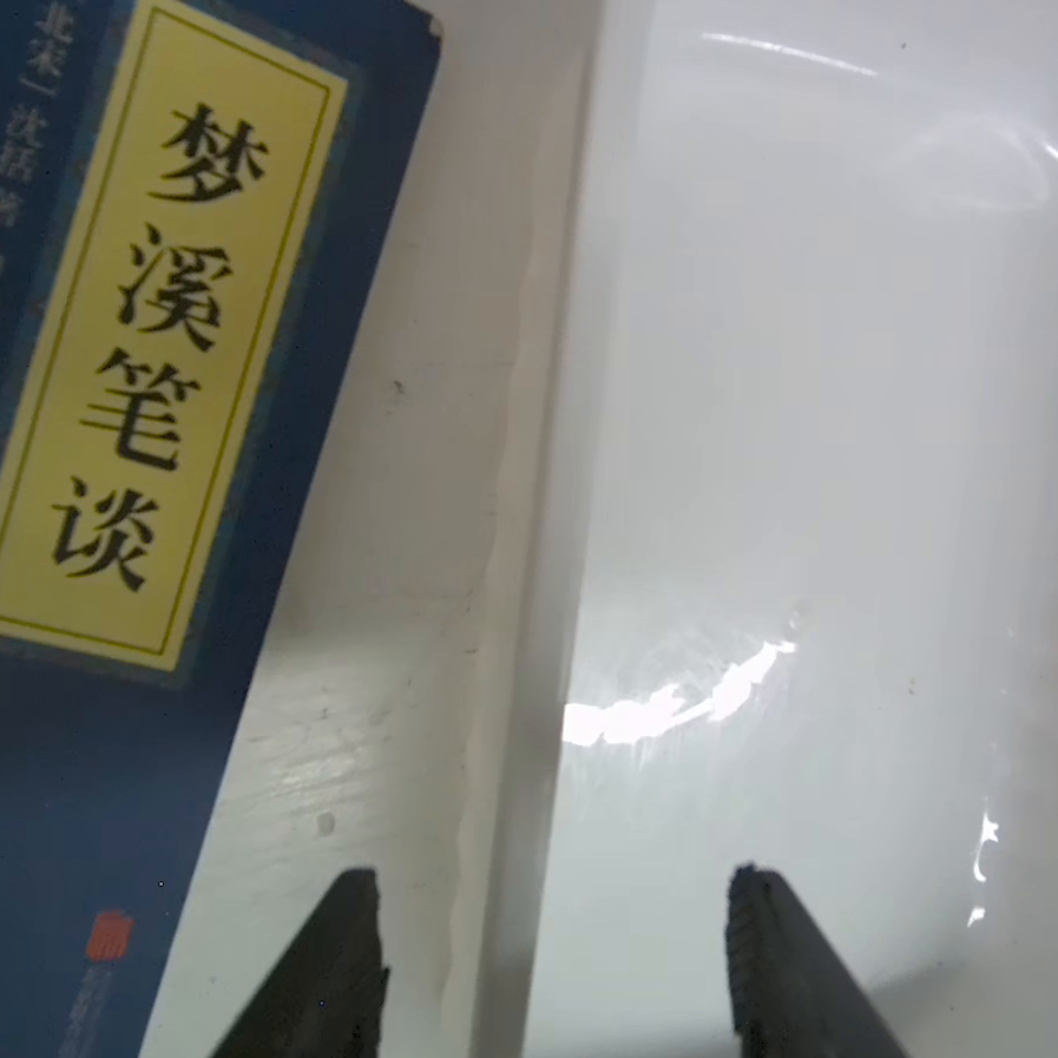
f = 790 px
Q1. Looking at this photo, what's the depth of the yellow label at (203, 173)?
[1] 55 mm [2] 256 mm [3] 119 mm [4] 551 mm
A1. 3

